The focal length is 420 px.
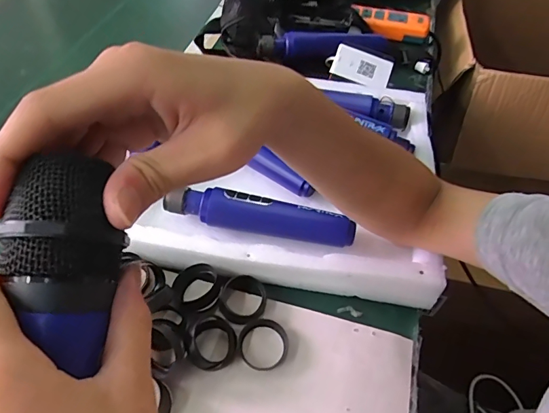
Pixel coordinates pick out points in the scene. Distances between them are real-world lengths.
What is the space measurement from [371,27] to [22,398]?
0.719 m

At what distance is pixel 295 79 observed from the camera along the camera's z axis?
237 mm

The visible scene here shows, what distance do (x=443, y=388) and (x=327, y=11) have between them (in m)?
0.574

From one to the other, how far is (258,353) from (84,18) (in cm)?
85.0

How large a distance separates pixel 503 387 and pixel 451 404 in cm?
6.4

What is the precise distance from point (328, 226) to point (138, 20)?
2.427 feet

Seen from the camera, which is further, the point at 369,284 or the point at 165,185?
the point at 369,284

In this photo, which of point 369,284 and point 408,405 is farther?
point 369,284

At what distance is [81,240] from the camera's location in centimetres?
16.0

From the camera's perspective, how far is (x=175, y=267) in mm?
415

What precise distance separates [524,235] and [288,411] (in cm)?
22.6

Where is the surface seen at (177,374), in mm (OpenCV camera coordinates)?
(-82, 143, 356)

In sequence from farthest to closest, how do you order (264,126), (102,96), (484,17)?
(484,17), (264,126), (102,96)

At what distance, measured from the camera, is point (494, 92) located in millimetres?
687

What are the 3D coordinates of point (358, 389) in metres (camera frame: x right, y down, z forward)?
(0.072, 0.156, 0.357)

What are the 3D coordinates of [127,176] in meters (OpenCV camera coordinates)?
(-0.060, -0.012, 0.172)

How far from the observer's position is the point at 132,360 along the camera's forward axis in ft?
0.520

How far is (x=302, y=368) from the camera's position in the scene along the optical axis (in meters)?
0.368

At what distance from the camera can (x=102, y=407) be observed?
137 mm

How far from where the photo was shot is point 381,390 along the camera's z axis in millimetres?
357

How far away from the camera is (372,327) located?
0.388 m

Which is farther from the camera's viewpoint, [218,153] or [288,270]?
[288,270]

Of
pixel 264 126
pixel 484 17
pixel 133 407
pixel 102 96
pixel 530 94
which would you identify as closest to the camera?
pixel 133 407
